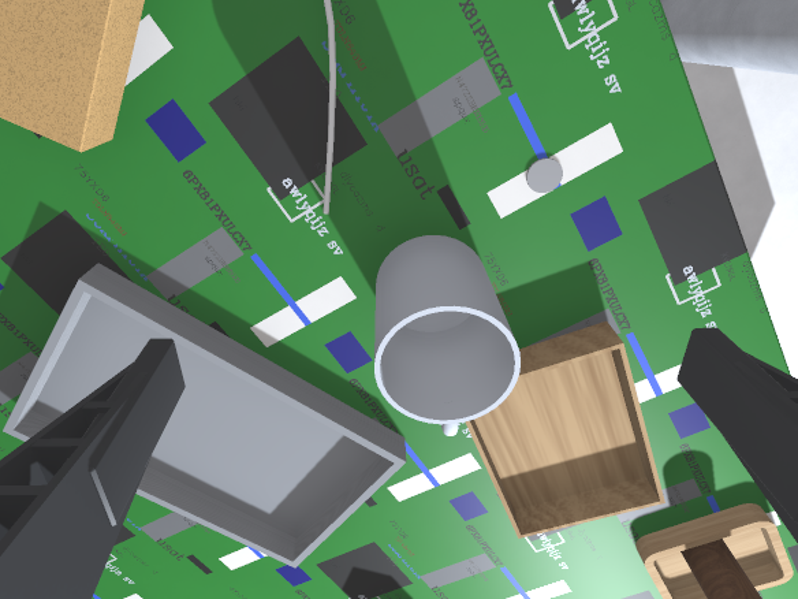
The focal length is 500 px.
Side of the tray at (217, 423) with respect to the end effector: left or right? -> left
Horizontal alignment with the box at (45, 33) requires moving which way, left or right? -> left
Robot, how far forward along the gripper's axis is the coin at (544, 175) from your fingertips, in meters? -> 0.220 meters
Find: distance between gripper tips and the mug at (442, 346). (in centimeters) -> 24.4 centimeters
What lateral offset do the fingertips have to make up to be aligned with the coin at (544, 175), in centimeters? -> right by 9.6 centimeters
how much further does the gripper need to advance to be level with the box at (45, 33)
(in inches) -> 7.5 inches
